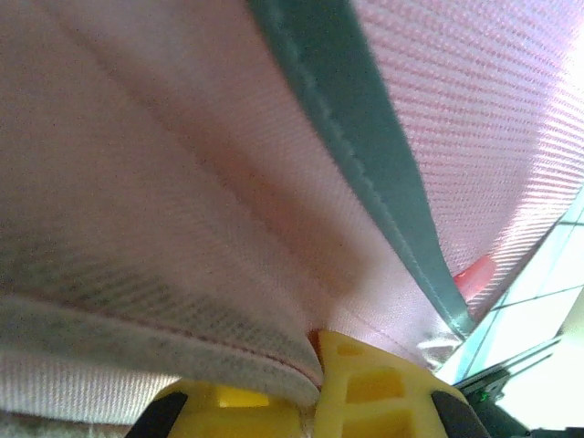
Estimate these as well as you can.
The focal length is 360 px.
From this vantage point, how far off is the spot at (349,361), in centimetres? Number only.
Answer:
7.5
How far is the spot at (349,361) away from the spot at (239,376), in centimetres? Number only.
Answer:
2.3
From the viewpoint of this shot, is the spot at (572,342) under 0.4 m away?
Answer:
no
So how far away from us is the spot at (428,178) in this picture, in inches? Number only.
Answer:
4.0
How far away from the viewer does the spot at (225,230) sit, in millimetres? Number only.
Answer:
75
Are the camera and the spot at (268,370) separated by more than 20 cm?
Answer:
no
